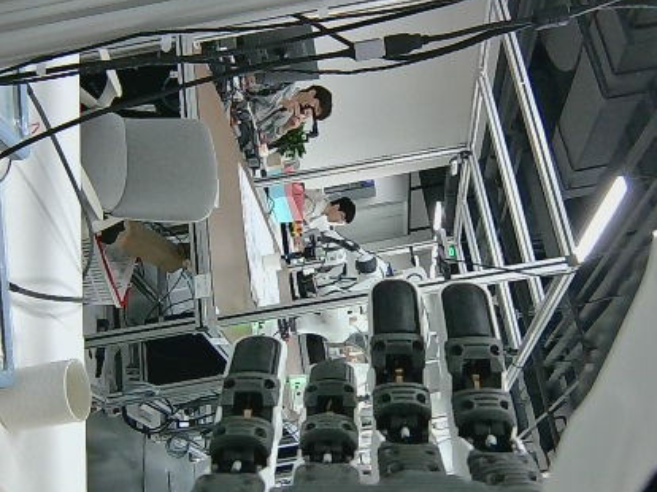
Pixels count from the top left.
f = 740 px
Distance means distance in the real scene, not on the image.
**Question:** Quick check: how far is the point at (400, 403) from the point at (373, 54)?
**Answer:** Approximately 0.44 metres

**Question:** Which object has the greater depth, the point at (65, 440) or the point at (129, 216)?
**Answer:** The point at (129, 216)

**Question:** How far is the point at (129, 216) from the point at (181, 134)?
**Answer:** Approximately 0.30 metres

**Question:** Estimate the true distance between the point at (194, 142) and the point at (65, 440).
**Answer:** Approximately 1.14 metres

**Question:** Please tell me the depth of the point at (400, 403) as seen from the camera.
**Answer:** Approximately 0.23 metres

